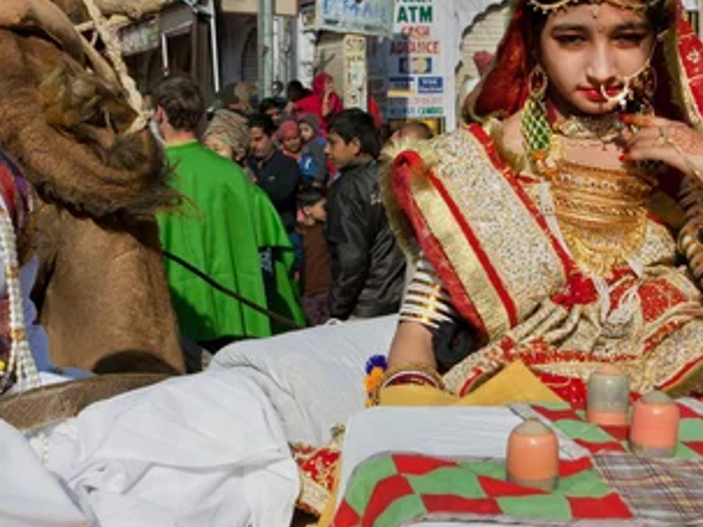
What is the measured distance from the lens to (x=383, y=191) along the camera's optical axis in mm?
3458

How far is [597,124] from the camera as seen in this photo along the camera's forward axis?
3350mm

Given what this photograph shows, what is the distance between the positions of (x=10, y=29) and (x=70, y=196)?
27.8 inches

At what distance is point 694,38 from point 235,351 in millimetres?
1389

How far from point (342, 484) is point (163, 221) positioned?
4.62 meters

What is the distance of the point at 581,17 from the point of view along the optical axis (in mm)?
3204

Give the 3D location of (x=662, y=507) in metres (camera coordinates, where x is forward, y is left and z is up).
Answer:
(2.14, -0.42, -0.33)

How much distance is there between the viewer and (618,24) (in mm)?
3194

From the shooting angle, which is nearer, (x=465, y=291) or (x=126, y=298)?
(x=465, y=291)

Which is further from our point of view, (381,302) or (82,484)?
(381,302)

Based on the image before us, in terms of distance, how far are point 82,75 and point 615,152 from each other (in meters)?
2.38

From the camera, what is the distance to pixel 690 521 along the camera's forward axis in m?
2.10

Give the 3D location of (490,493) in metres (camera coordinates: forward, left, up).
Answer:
(2.15, -0.19, -0.32)

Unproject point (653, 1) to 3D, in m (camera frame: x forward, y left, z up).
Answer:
(3.24, -0.63, 0.55)

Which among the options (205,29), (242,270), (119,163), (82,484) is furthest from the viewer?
(205,29)

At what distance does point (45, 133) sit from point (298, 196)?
5.36 meters

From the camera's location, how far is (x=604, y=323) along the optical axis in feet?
10.6

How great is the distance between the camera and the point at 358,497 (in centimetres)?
225

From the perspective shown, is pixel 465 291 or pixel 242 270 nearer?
pixel 465 291

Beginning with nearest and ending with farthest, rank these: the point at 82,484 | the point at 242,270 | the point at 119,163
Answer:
the point at 82,484
the point at 119,163
the point at 242,270

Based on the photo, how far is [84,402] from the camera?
325 cm

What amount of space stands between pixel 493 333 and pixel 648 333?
32 centimetres

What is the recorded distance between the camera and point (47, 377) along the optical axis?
323cm
